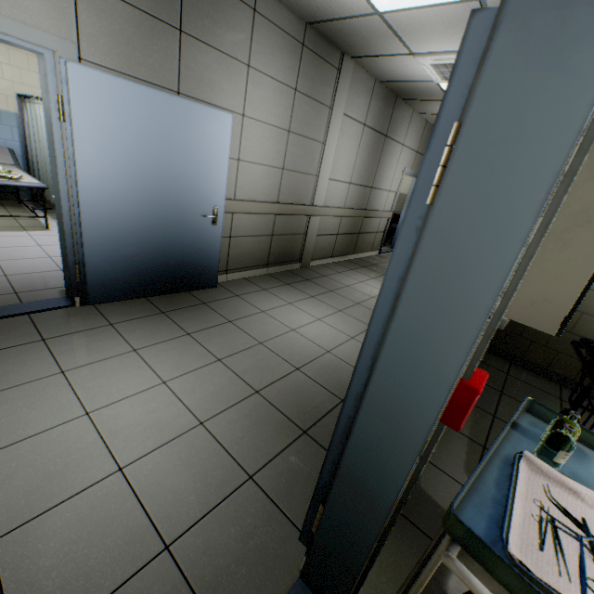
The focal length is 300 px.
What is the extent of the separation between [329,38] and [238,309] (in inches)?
148

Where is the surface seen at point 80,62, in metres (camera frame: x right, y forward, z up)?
(-1.69, 2.31, 1.82)

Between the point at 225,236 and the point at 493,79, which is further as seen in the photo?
the point at 225,236

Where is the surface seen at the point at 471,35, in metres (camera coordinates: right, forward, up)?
(0.40, 0.67, 0.59)

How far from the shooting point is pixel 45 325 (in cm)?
261

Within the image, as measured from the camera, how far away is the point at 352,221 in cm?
637

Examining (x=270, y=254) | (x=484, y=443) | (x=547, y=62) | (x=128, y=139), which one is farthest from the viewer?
(x=270, y=254)

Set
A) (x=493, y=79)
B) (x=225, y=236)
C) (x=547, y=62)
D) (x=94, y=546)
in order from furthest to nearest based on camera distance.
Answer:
(x=225, y=236) → (x=94, y=546) → (x=493, y=79) → (x=547, y=62)

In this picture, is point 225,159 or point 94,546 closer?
point 94,546

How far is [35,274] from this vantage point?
3404 millimetres

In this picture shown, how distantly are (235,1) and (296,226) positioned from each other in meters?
2.79

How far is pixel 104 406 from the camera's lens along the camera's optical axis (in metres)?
1.97

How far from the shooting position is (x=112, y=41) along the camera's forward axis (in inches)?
94.6

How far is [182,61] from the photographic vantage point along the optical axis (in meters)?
2.82

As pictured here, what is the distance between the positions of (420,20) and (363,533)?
4349 mm

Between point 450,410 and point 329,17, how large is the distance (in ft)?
14.3

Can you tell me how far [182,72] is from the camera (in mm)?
2861

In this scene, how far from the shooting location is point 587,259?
80 cm

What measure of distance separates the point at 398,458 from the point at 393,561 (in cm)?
103

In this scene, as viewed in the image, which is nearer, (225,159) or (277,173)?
(225,159)

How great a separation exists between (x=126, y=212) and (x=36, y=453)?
2091mm

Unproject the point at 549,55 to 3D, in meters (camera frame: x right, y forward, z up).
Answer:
(0.45, 0.53, 0.43)

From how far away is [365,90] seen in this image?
4.99 metres
